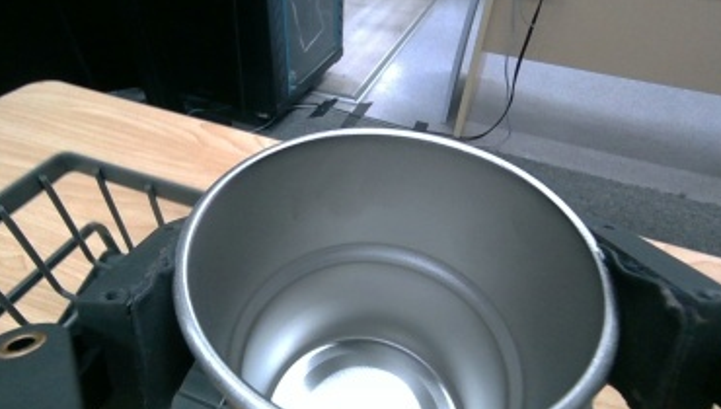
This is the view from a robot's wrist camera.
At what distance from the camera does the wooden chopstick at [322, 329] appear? This photo doesn't show any wooden chopstick.
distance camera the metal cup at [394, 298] About 127 mm.
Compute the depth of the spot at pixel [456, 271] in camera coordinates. Roughly 112 mm from the viewpoint.
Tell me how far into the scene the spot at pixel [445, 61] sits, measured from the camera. Roughly 2120 mm from the viewpoint.
